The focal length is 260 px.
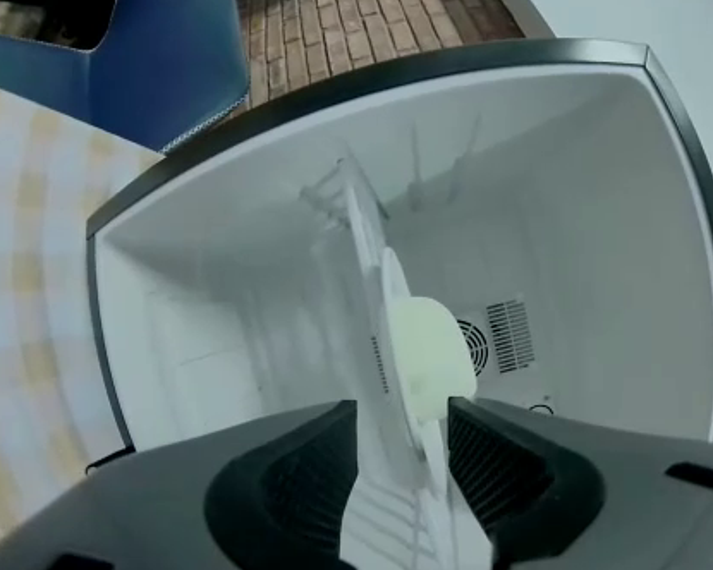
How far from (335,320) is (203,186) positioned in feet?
0.716

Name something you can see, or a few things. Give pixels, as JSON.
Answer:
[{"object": "round white plate", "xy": [423, 339]}, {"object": "fridge", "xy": [593, 237]}]

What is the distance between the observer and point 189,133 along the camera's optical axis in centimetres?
40.3

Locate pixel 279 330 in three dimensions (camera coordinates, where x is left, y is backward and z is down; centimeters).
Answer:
(10.4, -34.7, 6.1)

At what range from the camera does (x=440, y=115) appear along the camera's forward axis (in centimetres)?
12.1

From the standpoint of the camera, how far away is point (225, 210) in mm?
187

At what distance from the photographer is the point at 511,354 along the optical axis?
27.3 cm

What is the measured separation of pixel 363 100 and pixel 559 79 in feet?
0.343

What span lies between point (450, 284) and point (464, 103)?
8.35 inches

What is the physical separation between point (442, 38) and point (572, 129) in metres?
0.626

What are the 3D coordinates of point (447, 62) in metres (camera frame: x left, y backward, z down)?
(-0.041, -0.099, -0.111)

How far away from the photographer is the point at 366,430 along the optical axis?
0.319 metres

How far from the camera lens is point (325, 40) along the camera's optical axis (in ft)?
1.830

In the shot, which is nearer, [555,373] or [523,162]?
[523,162]

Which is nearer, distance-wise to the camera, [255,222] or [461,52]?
[461,52]

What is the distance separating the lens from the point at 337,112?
0.381 feet

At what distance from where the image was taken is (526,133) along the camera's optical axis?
5.28 inches

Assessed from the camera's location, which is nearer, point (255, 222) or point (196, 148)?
point (196, 148)
